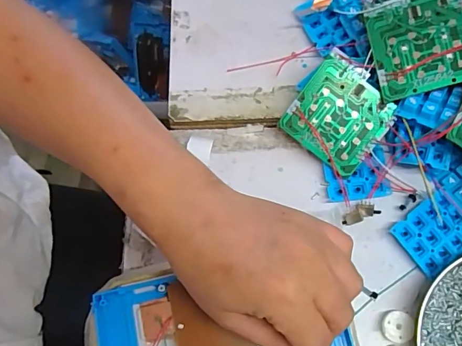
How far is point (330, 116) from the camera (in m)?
0.333
